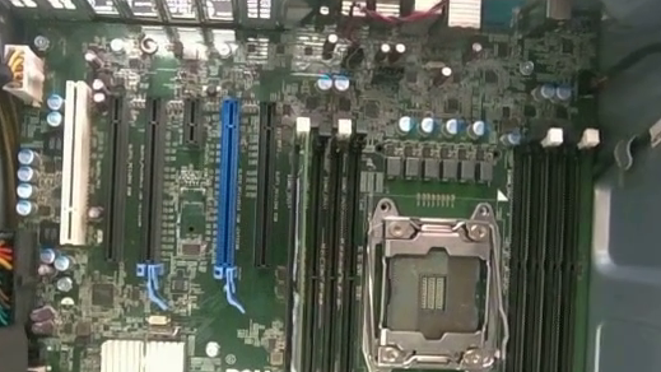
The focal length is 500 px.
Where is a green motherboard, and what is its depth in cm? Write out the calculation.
Pixel: (226, 284)
Endpoints: (45, 259), (586, 269)
Size in pixels = √((586 − 45)² + (269 − 259)²) = 541 px
Physical size ≈ 30.2 cm
Distance = focal length × physical size ÷ size in pixels = 500 × 30.2 ÷ 541 = 27.9 cm
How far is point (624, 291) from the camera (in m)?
0.261
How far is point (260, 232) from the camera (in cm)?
27.6
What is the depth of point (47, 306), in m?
0.276
